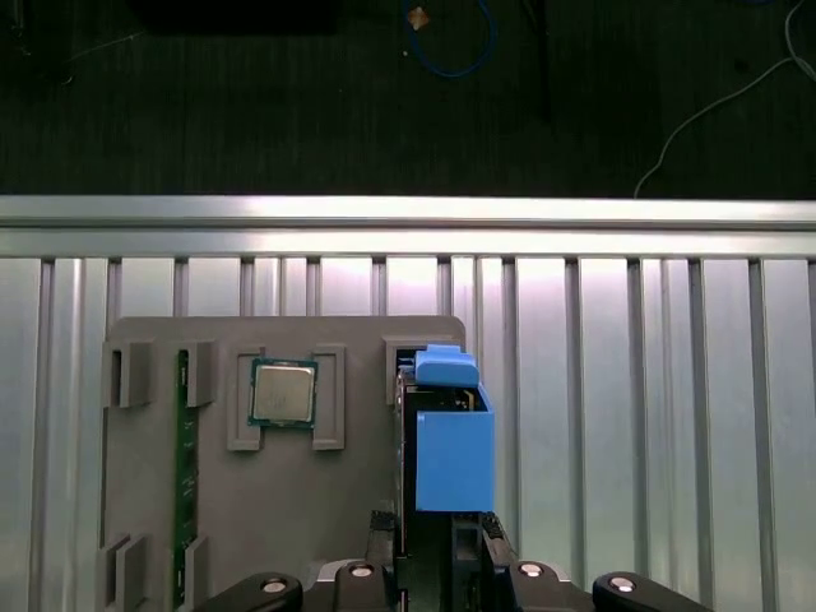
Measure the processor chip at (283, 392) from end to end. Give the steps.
Physical span ≈ 3.6 cm
Endpoints: (281, 426), (285, 362)
Span in pixels = sqrt((285 - 281)^2 + (426 - 362)^2) = 64 px
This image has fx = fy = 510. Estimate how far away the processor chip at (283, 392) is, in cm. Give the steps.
Depth = focal length * physical span / span in pixels = 510 * 3.6 / 64 = 28.7 cm
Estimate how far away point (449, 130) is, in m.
1.126
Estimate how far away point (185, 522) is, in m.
0.270
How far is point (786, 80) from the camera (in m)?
1.188
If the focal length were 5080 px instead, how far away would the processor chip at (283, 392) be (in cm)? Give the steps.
Depth = focal length * physical span / span in pixels = 5080 * 3.6 / 64 = 285.8 cm
